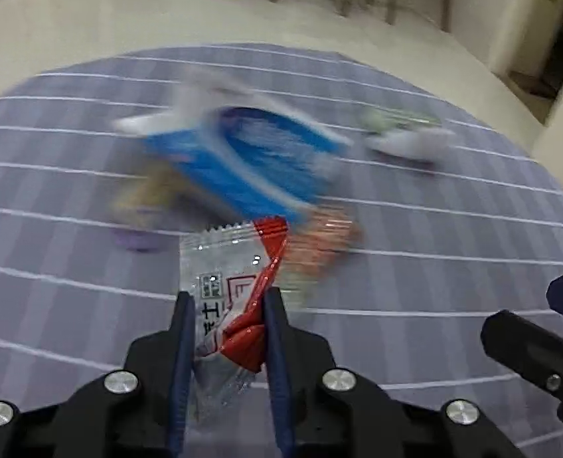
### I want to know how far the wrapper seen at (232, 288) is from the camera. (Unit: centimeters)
12.2

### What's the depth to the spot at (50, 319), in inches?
6.2

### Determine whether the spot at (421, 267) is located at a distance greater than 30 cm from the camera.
Nope

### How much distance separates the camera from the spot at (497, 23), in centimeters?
224.7

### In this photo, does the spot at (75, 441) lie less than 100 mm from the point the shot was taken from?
Yep

